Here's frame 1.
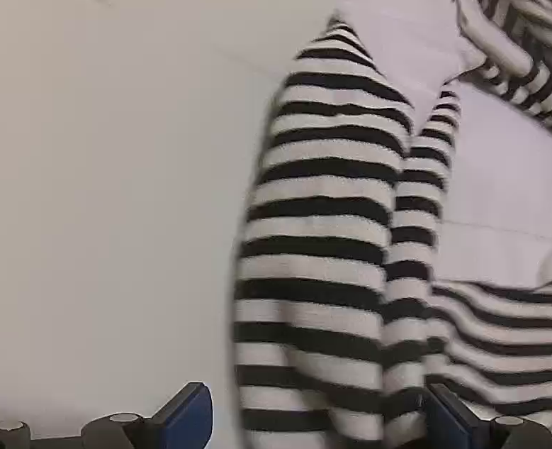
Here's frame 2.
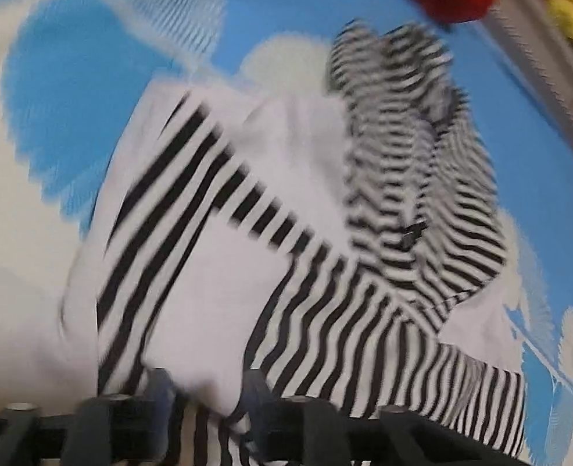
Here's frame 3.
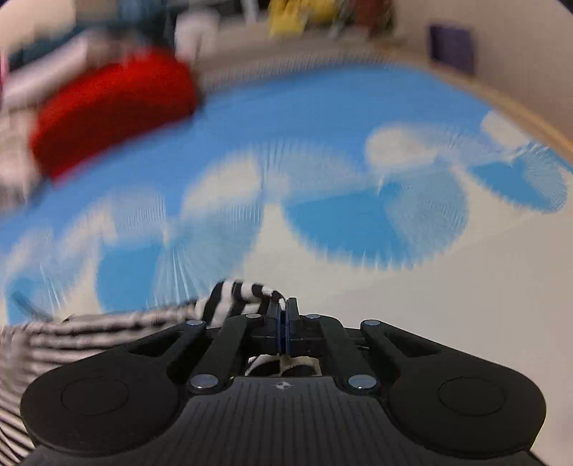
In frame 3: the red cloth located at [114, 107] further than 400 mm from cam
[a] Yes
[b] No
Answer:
a
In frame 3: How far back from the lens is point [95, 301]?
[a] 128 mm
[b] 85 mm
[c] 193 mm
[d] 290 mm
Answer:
d
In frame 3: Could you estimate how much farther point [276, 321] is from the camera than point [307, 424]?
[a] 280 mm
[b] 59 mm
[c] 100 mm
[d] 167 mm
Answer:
b
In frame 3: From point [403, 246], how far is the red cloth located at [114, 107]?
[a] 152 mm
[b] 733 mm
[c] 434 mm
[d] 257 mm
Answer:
b
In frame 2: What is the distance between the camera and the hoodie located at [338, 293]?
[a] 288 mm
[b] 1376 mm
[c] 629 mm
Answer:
a
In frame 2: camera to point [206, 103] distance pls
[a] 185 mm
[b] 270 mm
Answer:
b
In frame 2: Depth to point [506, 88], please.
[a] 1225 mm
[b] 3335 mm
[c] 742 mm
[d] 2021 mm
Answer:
c
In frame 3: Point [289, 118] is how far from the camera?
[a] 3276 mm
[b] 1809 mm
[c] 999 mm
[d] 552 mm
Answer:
d
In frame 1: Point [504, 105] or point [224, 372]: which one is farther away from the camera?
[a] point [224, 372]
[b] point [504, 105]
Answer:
b
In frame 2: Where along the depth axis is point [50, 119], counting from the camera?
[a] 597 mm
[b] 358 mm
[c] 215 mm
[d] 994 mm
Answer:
c
